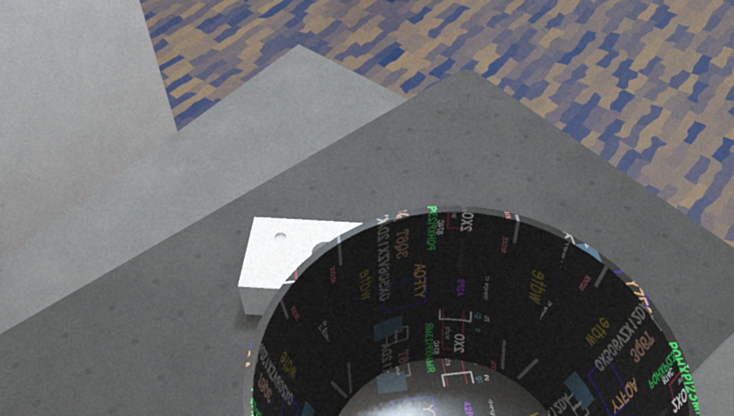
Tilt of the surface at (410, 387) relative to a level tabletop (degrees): 0
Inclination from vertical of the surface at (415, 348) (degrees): 16
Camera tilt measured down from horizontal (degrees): 49
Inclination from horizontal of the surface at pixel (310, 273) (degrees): 85
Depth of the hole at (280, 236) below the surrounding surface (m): 0.004
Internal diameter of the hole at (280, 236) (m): 0.009
